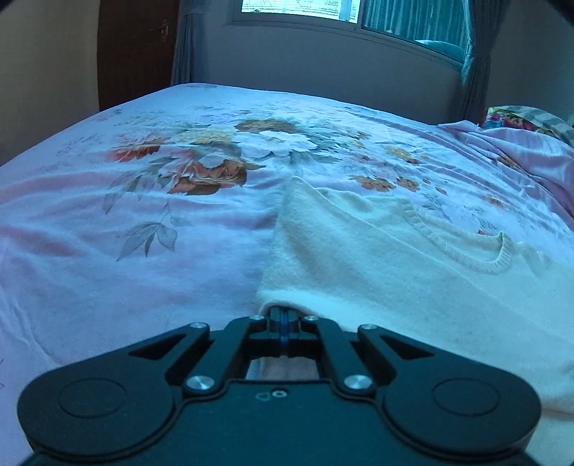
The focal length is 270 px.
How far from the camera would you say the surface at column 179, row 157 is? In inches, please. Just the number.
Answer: 13.0
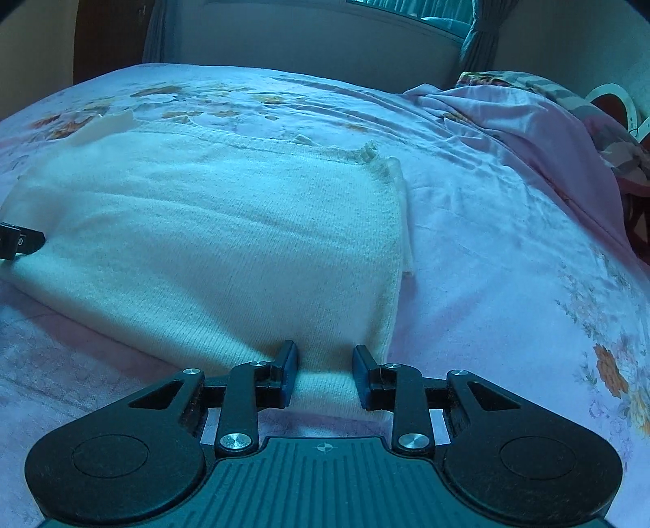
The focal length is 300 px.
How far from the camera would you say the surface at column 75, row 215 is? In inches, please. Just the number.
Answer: 6.4
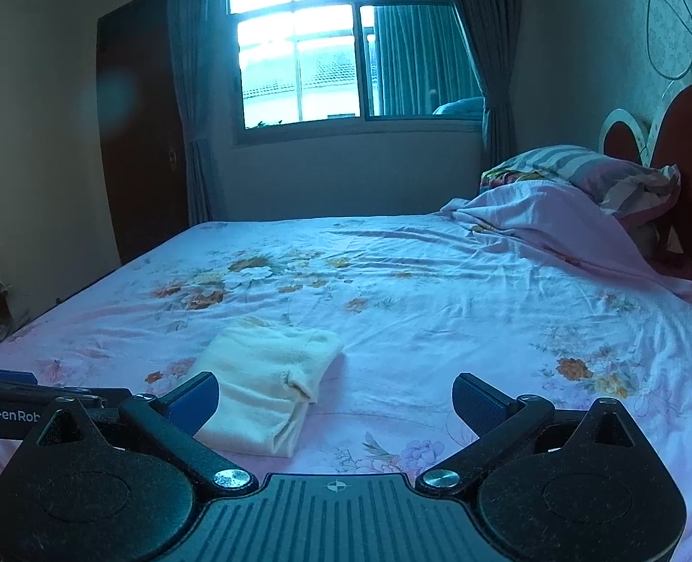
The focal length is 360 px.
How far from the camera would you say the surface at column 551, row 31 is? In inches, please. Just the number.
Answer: 59.9
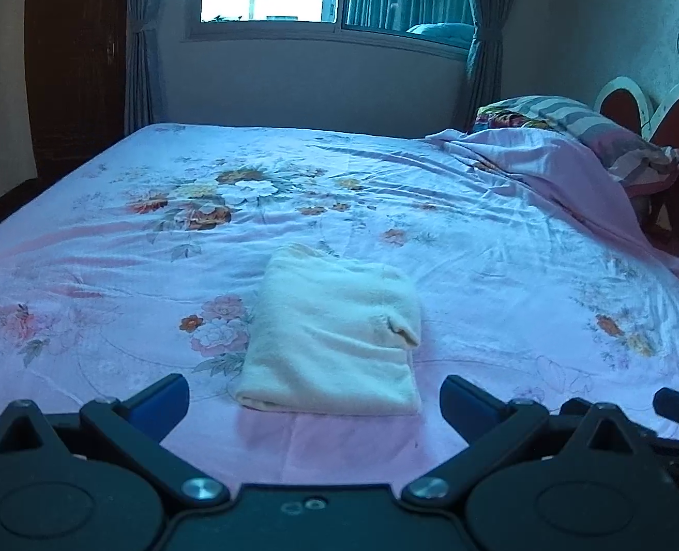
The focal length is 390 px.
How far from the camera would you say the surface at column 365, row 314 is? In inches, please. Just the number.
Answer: 18.1
